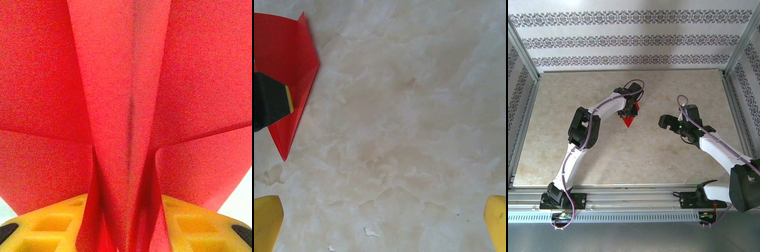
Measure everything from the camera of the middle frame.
What is the depth value of the plane near (283,47)? -> 0.285 m
The plane near (283,47) sits on which side of the fingers, left or right? -> left
